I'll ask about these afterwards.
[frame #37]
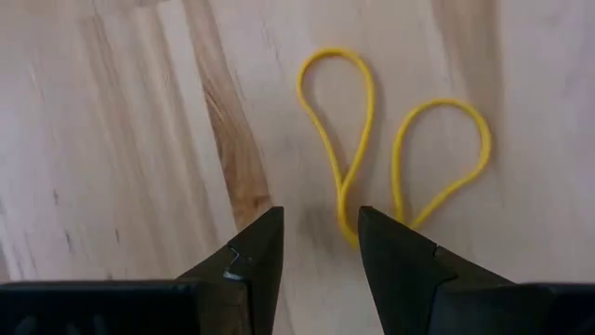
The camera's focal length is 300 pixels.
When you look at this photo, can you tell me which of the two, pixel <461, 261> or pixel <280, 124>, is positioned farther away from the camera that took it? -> Pixel <280, 124>.
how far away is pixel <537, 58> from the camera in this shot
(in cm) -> Approximately 12 cm.
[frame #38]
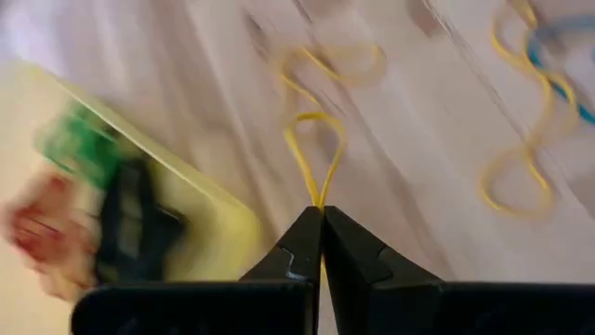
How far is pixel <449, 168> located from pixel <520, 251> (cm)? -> Approximately 6 cm.
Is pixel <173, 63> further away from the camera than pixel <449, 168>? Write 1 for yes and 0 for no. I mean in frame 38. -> 1
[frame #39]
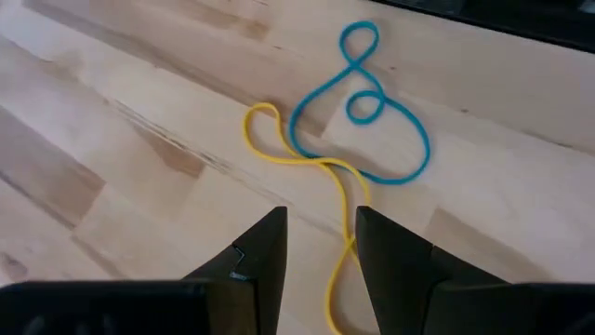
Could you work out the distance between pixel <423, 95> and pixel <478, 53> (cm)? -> Approximately 4 cm.
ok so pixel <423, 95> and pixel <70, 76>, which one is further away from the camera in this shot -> Pixel <70, 76>.
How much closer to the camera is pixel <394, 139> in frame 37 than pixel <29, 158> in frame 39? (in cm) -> 10 cm.
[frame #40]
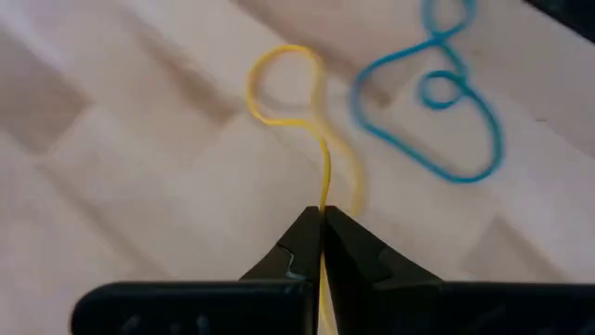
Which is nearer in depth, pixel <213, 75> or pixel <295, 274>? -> Pixel <295, 274>.
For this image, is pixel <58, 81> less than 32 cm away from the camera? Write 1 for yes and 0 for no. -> 1
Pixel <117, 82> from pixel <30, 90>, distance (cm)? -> Approximately 5 cm.
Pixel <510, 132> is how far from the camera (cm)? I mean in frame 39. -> Approximately 15 cm.
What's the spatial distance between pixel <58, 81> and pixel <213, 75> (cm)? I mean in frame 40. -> Approximately 8 cm.
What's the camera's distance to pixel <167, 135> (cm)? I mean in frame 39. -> Approximately 20 cm.
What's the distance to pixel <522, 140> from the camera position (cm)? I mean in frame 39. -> Approximately 14 cm.
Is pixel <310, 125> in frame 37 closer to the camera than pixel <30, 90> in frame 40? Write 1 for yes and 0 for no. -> 1
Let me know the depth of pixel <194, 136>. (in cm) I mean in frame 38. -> Approximately 26 cm.
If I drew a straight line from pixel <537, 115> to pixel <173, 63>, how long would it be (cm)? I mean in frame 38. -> Approximately 30 cm.
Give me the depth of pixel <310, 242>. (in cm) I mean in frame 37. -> Approximately 12 cm.
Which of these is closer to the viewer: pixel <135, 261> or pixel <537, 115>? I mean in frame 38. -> Pixel <537, 115>.
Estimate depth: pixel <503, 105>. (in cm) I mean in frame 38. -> Approximately 20 cm.
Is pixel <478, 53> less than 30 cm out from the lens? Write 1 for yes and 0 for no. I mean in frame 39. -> 1
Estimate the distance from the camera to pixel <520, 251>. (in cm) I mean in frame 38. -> Approximately 18 cm.
